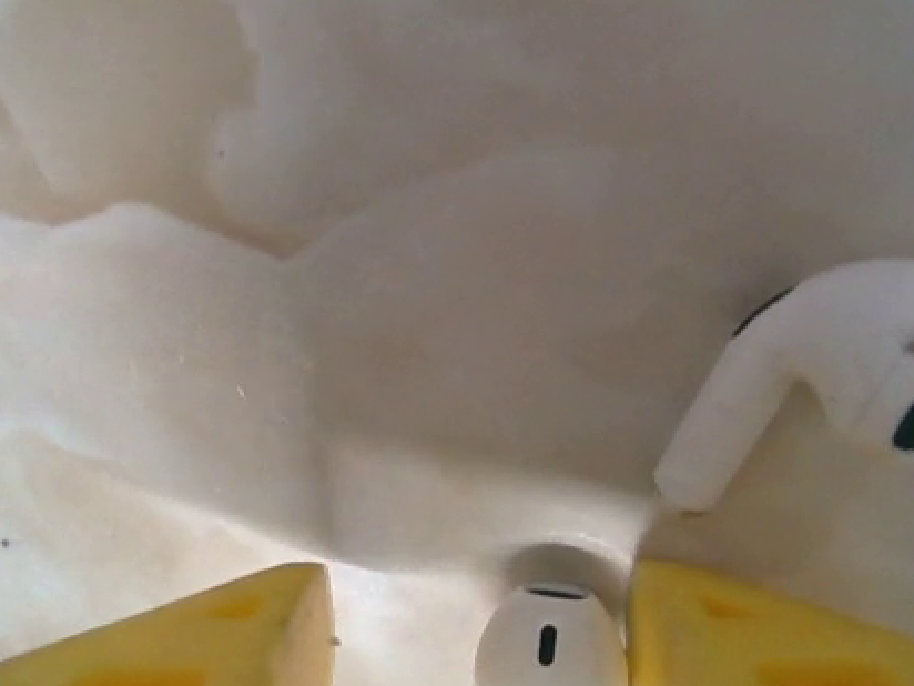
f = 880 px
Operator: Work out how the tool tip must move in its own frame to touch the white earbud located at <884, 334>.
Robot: Right: 2.9 cm; up: 4.1 cm; back: 1.4 cm
